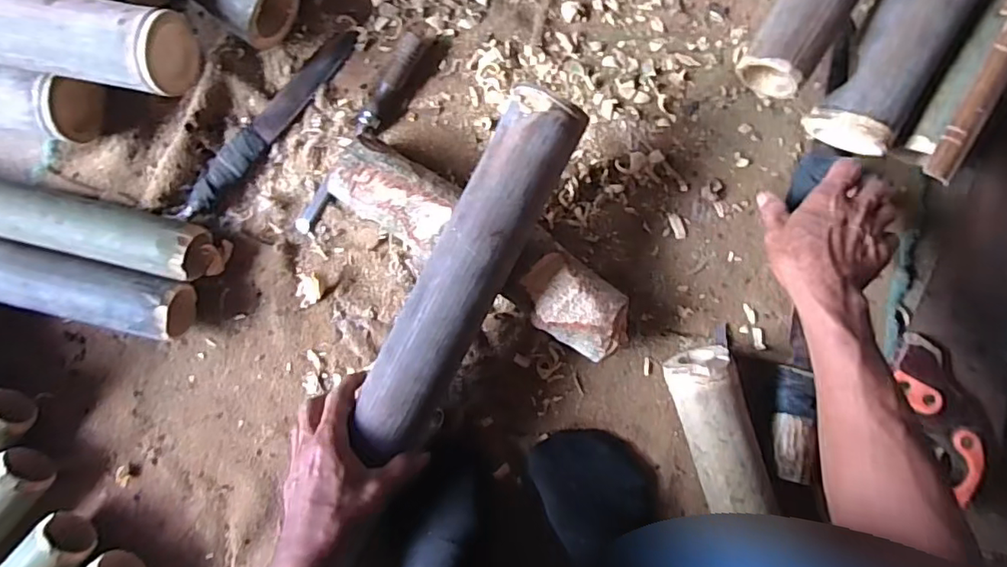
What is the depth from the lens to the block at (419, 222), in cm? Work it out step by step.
Edge pixels: (328, 171), (626, 329)
True size across the view ≈ 34.7 cm
Size in pixels = √((626 − 328)² + (329 − 171)²) = 337 px
Focal length ≈ 560 px
Distance = focal length × true size / size in pixels = 560 × 34.7 / 337 = 57.7 cm
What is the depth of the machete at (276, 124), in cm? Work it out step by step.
Edge pixels: (352, 31), (181, 219)
True size across the view ≈ 27.9 cm
Size in pixels = √((352 − 181)² + (219 − 31)²) = 254 px
Distance = focal length × true size / size in pixels = 560 × 27.9 / 254 = 61.5 cm
